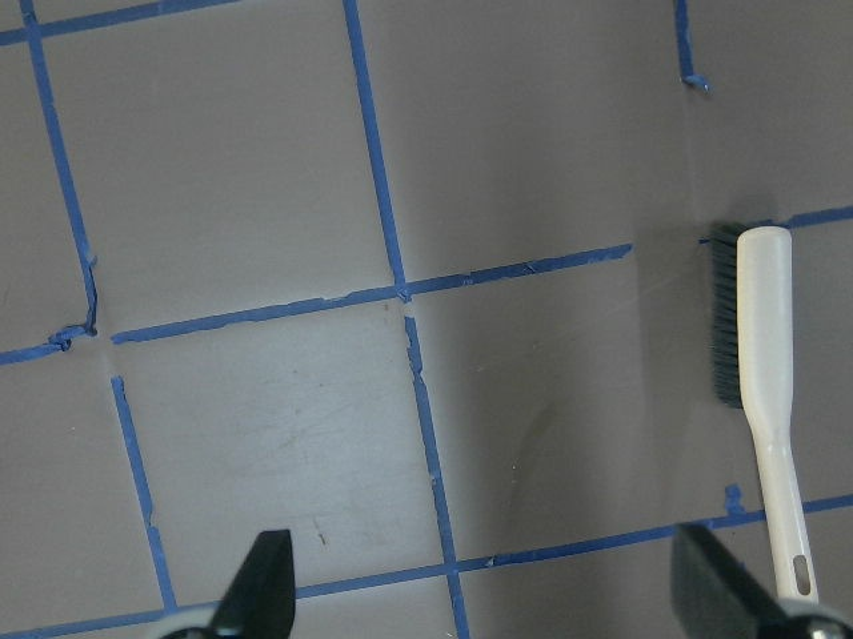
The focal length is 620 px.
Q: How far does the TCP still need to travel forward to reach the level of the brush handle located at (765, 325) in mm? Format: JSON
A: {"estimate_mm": 299}
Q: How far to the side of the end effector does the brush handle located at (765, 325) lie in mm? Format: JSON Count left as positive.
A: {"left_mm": -236}
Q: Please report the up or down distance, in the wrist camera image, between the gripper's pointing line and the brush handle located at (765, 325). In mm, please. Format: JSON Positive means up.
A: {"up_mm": 23}
